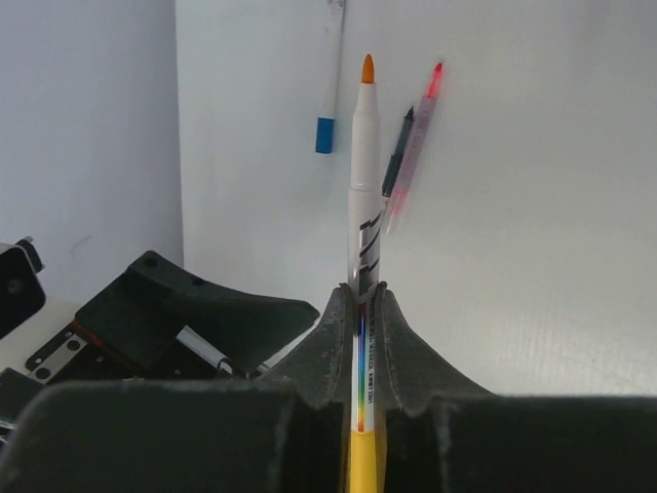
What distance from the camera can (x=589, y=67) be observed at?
0.25 m

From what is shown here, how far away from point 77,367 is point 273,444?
0.25 m

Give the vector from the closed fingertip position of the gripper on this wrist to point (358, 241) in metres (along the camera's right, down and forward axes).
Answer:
(-0.003, -0.018, -0.015)

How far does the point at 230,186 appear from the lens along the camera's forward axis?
1.848ft

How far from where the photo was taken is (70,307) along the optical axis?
0.27 m

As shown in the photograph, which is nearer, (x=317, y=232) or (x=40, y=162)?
(x=317, y=232)

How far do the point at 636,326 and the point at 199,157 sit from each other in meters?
0.54

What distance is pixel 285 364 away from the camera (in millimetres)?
86

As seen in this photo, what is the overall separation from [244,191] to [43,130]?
0.28 meters

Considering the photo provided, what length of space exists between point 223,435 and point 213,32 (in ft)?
1.97

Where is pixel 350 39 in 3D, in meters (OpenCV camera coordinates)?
(0.020, -0.183, 0.389)

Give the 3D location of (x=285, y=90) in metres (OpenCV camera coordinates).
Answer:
(-0.043, -0.161, 0.463)

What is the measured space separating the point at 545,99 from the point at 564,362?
176mm

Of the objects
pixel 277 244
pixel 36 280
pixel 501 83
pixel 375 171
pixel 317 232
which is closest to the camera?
pixel 375 171

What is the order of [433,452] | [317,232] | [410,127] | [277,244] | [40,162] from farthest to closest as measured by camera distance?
1. [40,162]
2. [277,244]
3. [317,232]
4. [410,127]
5. [433,452]

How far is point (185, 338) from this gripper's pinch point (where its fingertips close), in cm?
16.1

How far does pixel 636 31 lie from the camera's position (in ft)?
0.76

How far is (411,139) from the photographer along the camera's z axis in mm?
352

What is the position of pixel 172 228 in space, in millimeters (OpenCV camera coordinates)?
(-246, -29, 732)

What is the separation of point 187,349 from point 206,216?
14.62 inches

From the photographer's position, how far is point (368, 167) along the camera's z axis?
13.0 centimetres

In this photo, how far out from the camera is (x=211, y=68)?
56.0 centimetres

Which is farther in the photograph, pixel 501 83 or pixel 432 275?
pixel 432 275

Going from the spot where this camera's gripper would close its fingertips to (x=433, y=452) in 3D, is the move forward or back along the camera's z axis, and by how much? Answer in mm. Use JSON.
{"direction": "back", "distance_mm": 117}

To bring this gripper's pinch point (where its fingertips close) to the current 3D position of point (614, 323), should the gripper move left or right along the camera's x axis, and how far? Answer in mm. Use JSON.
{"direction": "right", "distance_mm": 167}

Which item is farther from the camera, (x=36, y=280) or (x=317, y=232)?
(x=317, y=232)

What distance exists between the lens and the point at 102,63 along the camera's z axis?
619 mm
